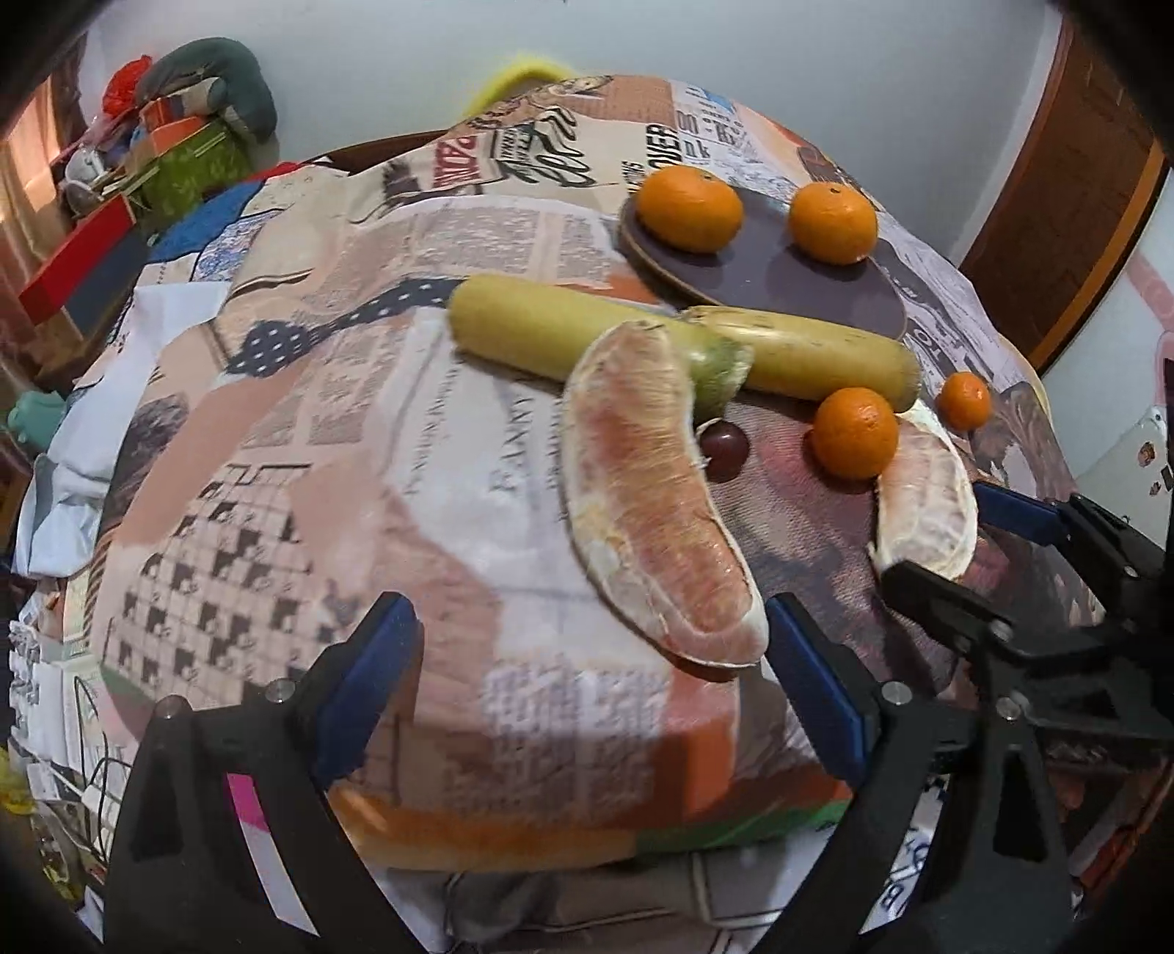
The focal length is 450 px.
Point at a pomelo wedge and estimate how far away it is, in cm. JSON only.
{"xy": [654, 544], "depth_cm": 12.0}
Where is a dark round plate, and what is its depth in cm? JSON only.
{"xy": [760, 269], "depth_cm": 25.0}
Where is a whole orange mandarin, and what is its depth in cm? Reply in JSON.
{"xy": [853, 428], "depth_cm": 14.4}
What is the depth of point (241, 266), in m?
0.240
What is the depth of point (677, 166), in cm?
22.3
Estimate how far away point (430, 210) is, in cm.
23.9
